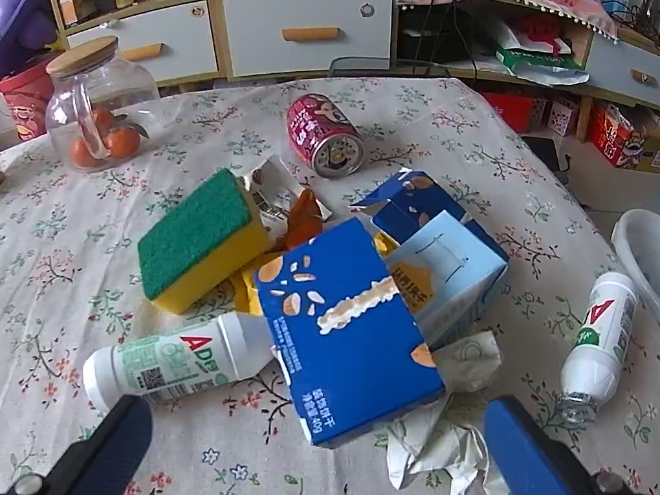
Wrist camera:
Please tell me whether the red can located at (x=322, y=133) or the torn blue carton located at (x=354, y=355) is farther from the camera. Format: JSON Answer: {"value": "red can"}
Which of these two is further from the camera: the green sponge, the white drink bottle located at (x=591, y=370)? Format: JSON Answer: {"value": "green sponge"}
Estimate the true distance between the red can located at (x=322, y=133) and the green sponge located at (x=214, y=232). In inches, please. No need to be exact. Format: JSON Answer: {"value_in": 6}
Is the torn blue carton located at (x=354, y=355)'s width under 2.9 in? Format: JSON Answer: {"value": true}
